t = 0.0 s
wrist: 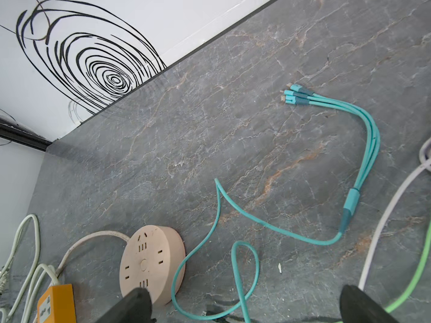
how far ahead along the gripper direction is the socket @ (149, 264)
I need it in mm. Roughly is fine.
134 millimeters
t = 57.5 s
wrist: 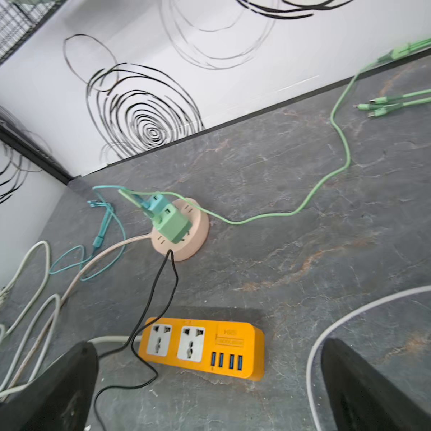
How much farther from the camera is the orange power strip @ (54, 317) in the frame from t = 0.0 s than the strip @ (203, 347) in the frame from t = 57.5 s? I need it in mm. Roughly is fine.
63 millimeters
